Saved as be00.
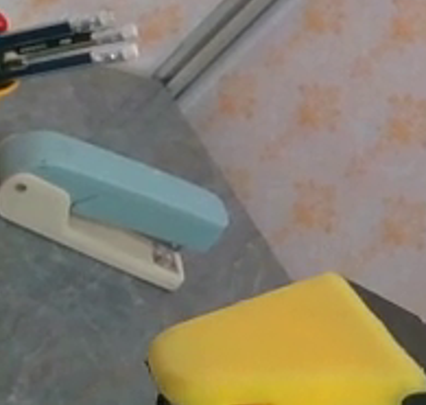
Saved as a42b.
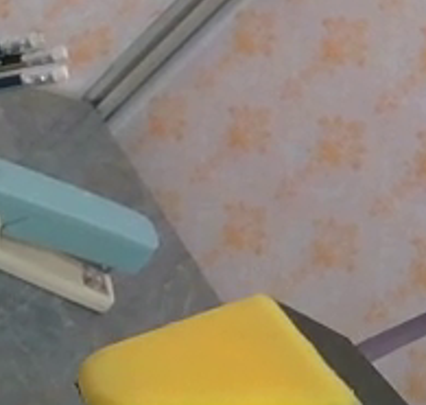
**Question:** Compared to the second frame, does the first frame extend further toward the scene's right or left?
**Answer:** left

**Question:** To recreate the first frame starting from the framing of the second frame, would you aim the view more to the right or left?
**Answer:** left

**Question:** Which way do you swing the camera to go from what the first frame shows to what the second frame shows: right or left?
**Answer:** right

